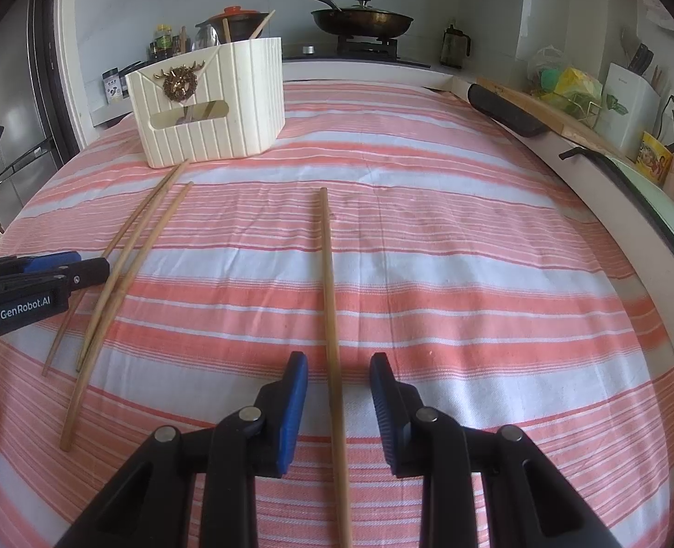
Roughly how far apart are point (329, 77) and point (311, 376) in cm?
67.3

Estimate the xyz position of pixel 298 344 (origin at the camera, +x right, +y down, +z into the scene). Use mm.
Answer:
(-19, 34, 133)

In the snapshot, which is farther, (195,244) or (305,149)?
(305,149)

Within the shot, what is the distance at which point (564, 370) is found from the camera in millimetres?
117

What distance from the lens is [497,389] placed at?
11.4 cm

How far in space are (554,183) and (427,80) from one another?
45.7 centimetres

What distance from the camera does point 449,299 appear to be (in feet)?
0.493

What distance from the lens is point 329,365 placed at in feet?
0.412

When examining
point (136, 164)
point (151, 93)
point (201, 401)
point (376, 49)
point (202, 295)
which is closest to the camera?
point (201, 401)

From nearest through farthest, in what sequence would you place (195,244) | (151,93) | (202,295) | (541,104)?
(202,295)
(195,244)
(151,93)
(541,104)

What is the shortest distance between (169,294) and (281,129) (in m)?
0.254

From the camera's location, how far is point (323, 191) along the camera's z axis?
218 mm

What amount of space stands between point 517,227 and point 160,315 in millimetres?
268

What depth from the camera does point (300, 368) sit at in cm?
10.3

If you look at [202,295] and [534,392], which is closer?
[534,392]

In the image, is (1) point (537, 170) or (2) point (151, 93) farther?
(1) point (537, 170)

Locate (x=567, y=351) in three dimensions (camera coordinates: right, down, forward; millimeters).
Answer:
(140, 45, 125)

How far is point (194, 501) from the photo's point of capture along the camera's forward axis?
0.077 meters

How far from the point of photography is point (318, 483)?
0.293ft

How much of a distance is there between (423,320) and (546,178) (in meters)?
0.309

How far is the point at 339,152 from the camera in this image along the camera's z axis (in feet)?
0.877

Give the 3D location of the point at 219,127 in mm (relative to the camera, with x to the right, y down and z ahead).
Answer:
(-117, -147, 240)

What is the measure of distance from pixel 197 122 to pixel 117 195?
119 mm
